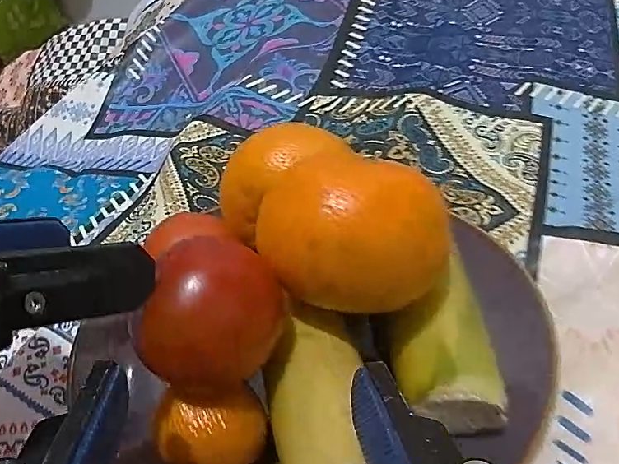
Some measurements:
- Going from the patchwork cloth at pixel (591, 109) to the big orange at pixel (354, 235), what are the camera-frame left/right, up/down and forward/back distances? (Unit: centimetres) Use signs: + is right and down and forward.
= -19.0, +8.5, -11.3
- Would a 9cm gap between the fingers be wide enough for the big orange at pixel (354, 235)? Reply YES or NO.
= YES
